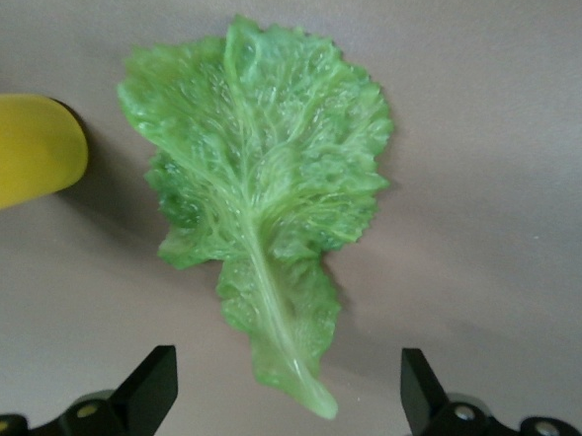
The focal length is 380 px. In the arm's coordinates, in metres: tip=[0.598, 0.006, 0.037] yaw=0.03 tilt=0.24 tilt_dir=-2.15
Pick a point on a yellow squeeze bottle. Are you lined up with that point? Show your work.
Yellow squeeze bottle: at (41, 137)
Spot straight below the gripper: (294, 350)
Gap right in the image ~ -0.111 m
Gap up in the image ~ 0.090 m
Image right, in the arm's axes = (cos(yaw), sin(yaw)) = (cos(0.03), sin(0.03)) = (1.000, 0.030)
Image up, in the arm's axes = (-sin(yaw), cos(yaw)) = (-0.030, 1.000)
Move = gap right * image right + gap up * image up = -0.111 * (1.000, 0.030) + 0.090 * (-0.030, 1.000) = (-0.114, 0.087) m
Goal = tip + move = (0.598, 0.006) + (-0.114, 0.087) = (0.484, 0.093) m
Distance to move = sqrt((-0.114)**2 + 0.087**2) = 0.143 m
Lined up (within 0.02 m)? 0.143 >= 0.02, so no
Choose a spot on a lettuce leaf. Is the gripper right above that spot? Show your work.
Lettuce leaf: at (268, 127)
Spot straight below the gripper: (294, 350)
Gap right in the image ~ -0.013 m
Gap up in the image ~ 0.093 m
Image right, in the arm's axes = (cos(yaw), sin(yaw)) = (cos(0.03), sin(0.03)) = (1.000, 0.030)
Image up, in the arm's axes = (-sin(yaw), cos(yaw)) = (-0.030, 1.000)
Move = gap right * image right + gap up * image up = -0.013 * (1.000, 0.030) + 0.093 * (-0.030, 1.000) = (-0.016, 0.093) m
Goal = tip + move = (0.598, 0.006) + (-0.016, 0.093) = (0.582, 0.099) m
Distance to move = sqrt((-0.016)**2 + 0.093**2) = 0.094 m
Lined up (within 0.02 m)? 0.094 >= 0.02, so no
